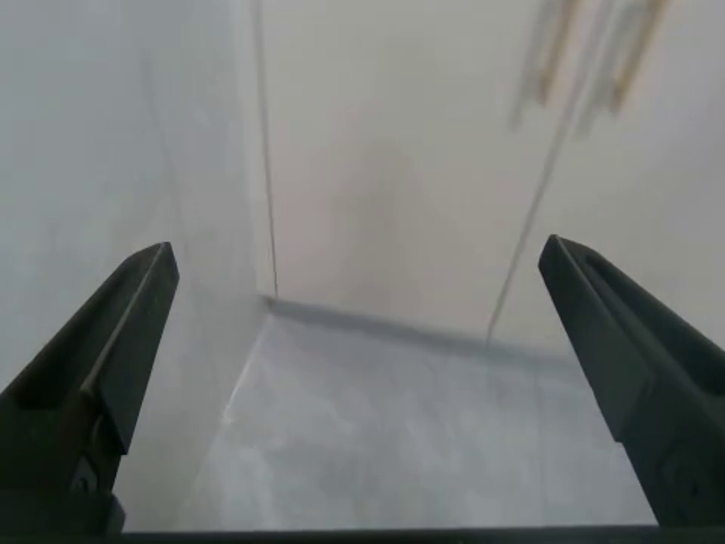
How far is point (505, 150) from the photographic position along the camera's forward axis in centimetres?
59.6

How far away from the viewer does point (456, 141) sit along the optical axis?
0.599 meters

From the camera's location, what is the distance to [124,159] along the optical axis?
400 millimetres

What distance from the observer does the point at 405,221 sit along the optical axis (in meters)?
0.687

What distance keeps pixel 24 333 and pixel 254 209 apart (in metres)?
0.432

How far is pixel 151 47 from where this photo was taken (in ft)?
1.339

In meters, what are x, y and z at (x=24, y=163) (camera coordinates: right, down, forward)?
(-0.211, -0.068, 0.293)

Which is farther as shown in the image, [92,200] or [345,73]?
[345,73]

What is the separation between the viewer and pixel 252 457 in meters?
0.800

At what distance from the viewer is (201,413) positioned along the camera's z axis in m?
0.730

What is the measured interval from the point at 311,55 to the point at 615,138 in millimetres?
348

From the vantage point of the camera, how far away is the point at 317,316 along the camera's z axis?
3.126 ft

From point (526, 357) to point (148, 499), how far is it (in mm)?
668

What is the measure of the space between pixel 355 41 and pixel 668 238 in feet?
1.459

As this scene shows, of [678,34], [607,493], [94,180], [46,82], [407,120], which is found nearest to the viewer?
[46,82]

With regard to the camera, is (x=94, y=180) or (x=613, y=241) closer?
(x=94, y=180)

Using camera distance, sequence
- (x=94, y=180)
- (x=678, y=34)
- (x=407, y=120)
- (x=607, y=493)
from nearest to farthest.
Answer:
(x=94, y=180) → (x=678, y=34) → (x=407, y=120) → (x=607, y=493)

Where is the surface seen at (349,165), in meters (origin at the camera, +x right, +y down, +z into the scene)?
(-0.019, -0.138, 0.648)

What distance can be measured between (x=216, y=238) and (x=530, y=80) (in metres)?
0.409

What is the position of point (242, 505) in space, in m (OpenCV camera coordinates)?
(-0.185, 0.358, 0.742)

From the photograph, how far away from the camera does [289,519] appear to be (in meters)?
0.737

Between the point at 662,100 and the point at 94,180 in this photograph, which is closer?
the point at 94,180

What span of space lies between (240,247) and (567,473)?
63.3 centimetres
